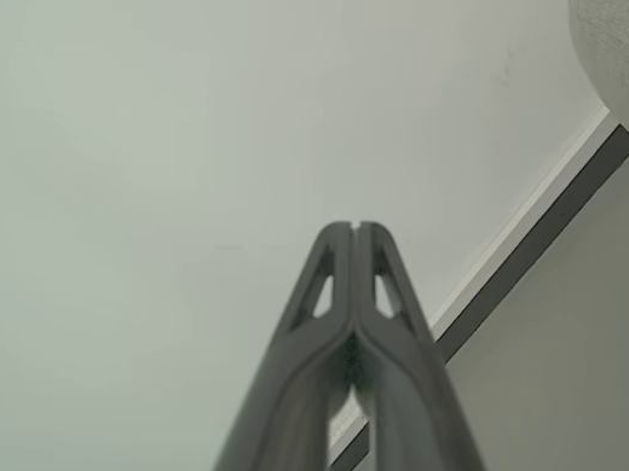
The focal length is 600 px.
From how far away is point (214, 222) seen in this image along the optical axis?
2.381 ft

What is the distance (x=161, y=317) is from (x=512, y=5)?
571mm

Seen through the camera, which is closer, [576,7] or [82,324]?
[576,7]

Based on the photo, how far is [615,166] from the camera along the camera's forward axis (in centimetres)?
70.4

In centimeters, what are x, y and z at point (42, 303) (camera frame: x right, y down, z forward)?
(-34.1, 8.5, 77.6)

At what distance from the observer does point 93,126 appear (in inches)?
26.00

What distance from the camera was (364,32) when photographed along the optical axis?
61.4cm

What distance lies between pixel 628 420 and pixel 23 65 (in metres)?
0.72

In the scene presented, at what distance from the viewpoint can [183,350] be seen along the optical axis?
0.82 m

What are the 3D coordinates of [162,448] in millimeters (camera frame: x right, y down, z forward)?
(-224, 316, 914)

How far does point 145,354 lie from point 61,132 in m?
0.32

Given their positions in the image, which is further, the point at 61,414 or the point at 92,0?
the point at 61,414

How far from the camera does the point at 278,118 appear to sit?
660 mm

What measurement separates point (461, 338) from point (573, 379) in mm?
190

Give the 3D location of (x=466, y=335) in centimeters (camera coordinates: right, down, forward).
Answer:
(21.7, 14.2, 84.0)

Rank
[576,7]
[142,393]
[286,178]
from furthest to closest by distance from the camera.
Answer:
1. [142,393]
2. [286,178]
3. [576,7]

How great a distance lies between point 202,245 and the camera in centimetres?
74.2

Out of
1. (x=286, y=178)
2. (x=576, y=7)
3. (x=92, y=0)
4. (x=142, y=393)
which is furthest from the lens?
(x=142, y=393)

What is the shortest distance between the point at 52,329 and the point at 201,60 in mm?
411

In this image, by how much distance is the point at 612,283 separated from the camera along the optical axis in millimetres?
676

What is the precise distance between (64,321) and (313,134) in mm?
408

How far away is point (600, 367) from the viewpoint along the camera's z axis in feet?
2.12

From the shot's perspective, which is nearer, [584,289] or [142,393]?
[584,289]
